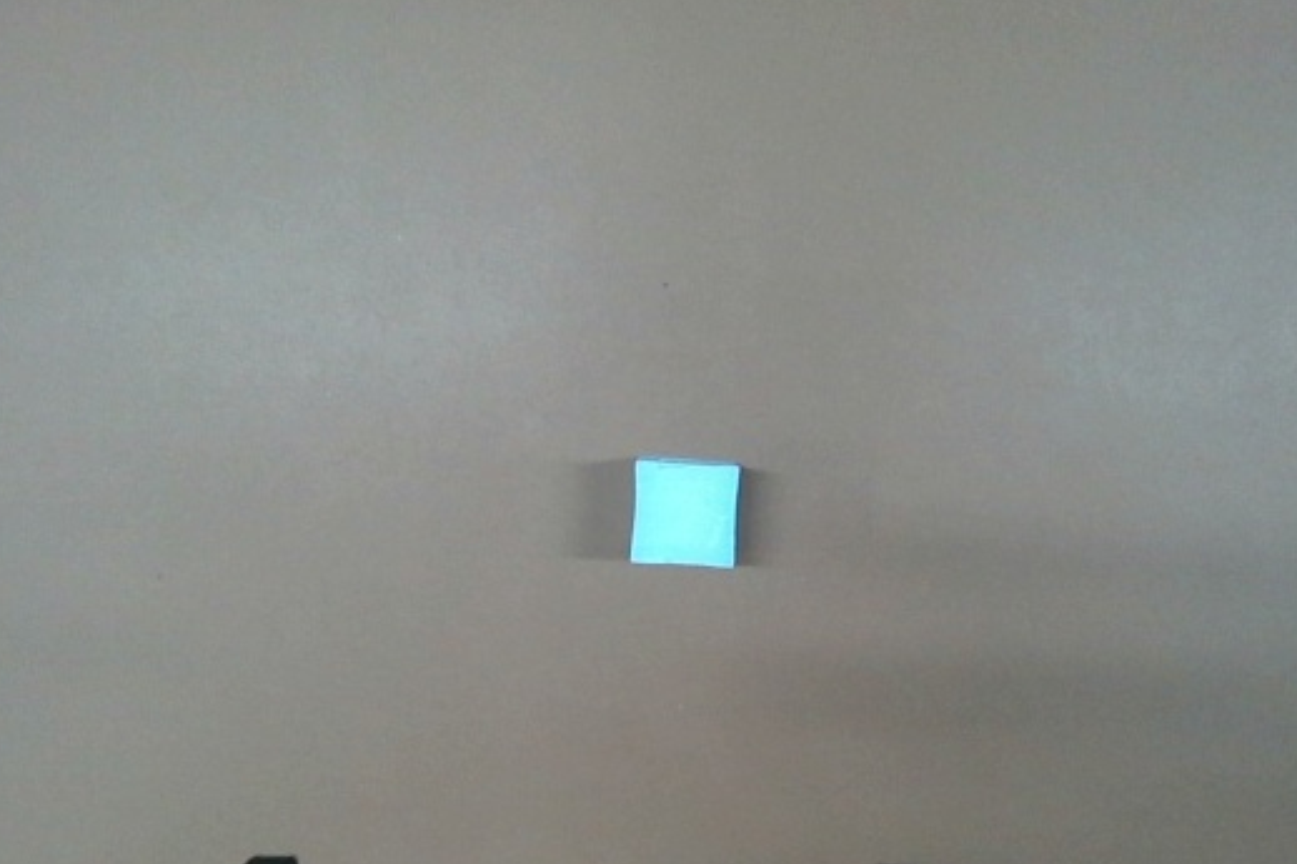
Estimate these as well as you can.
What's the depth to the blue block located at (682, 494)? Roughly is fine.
Roughly 56 centimeters.
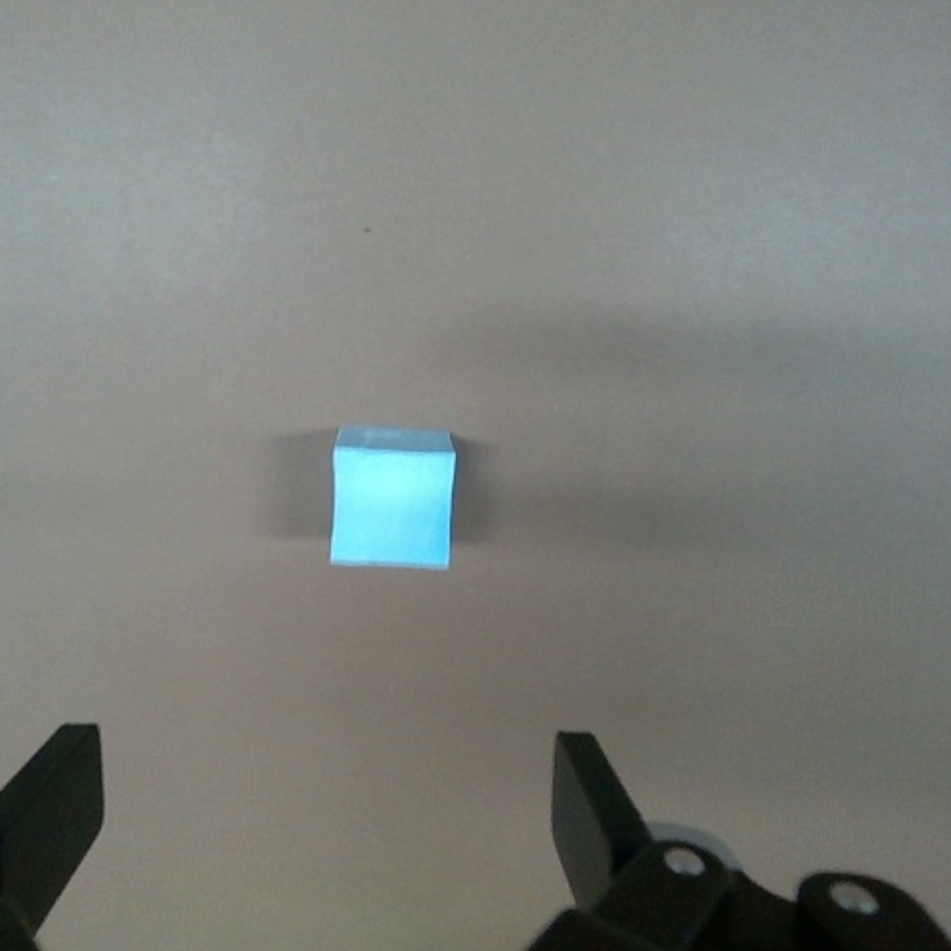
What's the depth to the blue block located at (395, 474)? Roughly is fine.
Roughly 37 centimeters.
